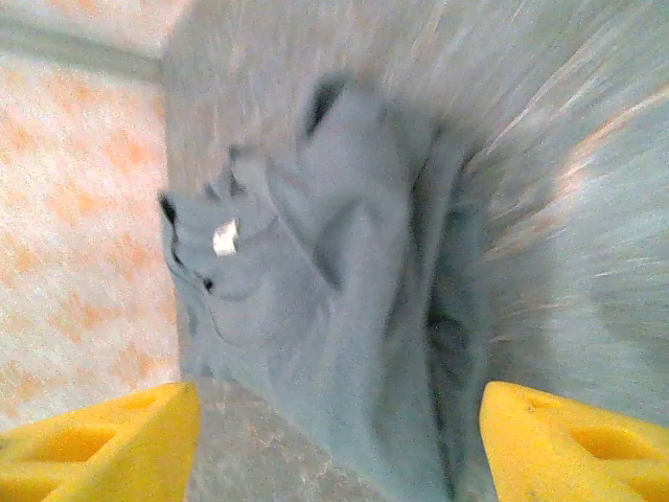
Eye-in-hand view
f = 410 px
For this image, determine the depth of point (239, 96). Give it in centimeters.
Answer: Depth: 34.7 cm.
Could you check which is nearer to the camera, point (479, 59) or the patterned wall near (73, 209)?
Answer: Point (479, 59) is closer.
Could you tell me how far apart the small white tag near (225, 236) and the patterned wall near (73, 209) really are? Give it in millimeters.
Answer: 355 mm or so.
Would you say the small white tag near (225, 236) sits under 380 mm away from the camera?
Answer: yes
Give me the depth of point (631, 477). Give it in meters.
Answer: 0.058 m, roughly.
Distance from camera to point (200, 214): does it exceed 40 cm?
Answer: no
